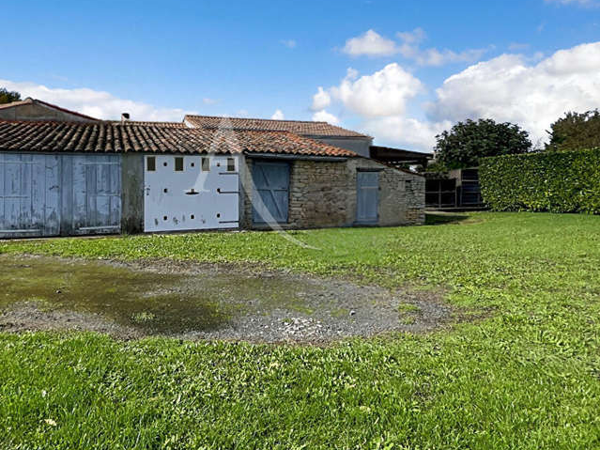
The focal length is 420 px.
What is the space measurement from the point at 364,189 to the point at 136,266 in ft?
36.9

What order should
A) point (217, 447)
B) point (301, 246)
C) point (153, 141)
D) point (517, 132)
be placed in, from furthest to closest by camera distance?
point (517, 132)
point (153, 141)
point (301, 246)
point (217, 447)

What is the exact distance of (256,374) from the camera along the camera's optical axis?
133 inches

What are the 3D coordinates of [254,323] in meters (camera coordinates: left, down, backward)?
(0.52, 1.06, -4.75)

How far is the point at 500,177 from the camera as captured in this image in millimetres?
22535

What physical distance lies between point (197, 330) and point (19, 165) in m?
10.5

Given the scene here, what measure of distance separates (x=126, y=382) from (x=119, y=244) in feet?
24.7

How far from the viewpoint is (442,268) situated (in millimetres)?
8213

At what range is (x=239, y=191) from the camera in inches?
568

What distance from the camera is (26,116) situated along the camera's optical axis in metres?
21.8

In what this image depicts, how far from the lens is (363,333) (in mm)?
4592

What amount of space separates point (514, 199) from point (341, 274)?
17.6m

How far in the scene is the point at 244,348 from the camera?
12.9 ft

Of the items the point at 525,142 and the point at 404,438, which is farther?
the point at 525,142

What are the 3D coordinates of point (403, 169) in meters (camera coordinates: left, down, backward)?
(-4.15, -2.38, -17.87)

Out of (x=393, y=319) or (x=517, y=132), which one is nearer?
(x=393, y=319)

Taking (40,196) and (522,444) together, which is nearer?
(522,444)

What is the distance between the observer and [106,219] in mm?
12637

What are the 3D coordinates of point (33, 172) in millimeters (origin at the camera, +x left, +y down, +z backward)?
(7966, -1569, -11659)

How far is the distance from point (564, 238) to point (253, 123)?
18.4 meters

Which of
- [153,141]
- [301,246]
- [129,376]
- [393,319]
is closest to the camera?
[129,376]

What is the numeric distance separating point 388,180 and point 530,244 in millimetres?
7027

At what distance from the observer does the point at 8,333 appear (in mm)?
3916
